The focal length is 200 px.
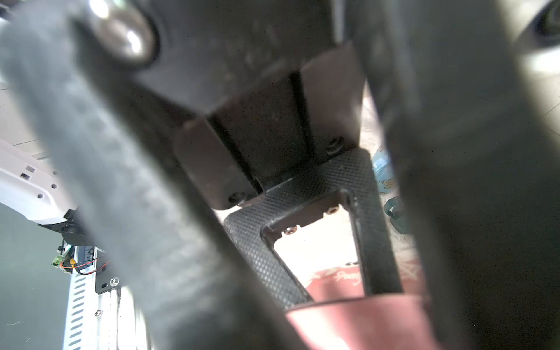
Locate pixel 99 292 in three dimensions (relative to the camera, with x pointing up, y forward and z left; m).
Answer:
(-0.181, 0.365, 0.318)

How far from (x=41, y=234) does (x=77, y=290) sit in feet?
0.55

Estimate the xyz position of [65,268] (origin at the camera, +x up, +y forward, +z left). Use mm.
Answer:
(-141, 377, 394)

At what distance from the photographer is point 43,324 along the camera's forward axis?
0.34 m

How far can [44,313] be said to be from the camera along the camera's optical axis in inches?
13.80

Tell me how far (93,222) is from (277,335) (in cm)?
3.6

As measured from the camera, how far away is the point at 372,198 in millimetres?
71

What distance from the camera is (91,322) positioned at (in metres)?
0.34

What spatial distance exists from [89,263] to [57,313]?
0.277 feet

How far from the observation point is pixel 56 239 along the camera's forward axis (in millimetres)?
419

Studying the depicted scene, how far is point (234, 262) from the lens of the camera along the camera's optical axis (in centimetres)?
3.8

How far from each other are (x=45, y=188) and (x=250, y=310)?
0.38m

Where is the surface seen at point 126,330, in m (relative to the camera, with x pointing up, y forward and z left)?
(-0.230, 0.341, 0.250)

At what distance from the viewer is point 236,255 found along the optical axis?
0.04 m

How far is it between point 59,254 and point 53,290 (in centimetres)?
6.8

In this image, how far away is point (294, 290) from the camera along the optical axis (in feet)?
0.23

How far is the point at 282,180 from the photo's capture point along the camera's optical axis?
0.288 feet

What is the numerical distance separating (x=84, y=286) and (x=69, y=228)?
136mm
